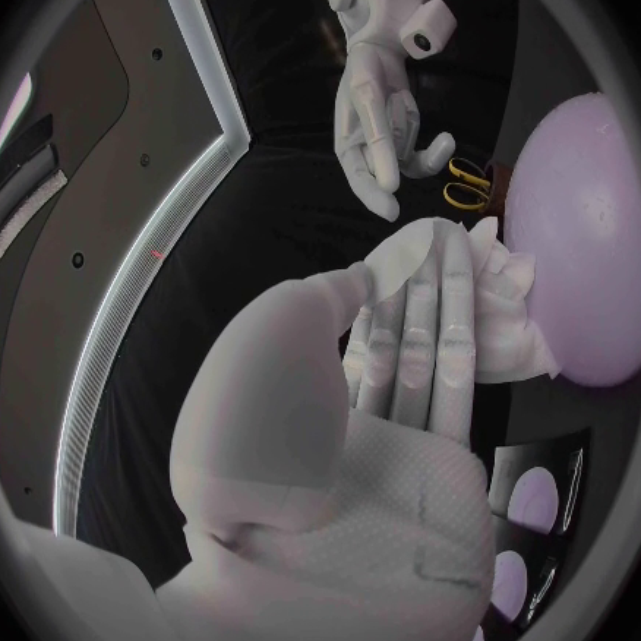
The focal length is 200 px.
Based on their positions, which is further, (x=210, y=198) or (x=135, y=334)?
(x=210, y=198)

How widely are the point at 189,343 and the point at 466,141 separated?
1.620 m

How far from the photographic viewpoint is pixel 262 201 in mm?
1042

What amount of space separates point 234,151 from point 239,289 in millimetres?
1213

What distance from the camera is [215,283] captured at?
87.5 cm

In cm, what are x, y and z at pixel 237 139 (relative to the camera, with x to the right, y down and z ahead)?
(-69.7, -123.0, 132.2)

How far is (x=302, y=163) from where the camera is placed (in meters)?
1.111

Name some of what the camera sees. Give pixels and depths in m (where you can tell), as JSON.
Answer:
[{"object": "scissors", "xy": [469, 182], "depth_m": 0.268}, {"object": "sheet face mask", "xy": [401, 258]}]

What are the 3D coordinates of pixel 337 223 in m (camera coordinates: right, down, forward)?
(0.076, -0.347, 0.841)

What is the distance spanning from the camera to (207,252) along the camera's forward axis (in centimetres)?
98.7

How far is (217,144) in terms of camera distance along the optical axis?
117.2 cm

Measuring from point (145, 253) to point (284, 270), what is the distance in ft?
3.359

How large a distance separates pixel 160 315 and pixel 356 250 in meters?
1.065

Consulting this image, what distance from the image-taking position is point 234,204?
1.114 metres

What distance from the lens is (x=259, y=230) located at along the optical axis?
944 millimetres

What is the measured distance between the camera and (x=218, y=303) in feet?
2.692
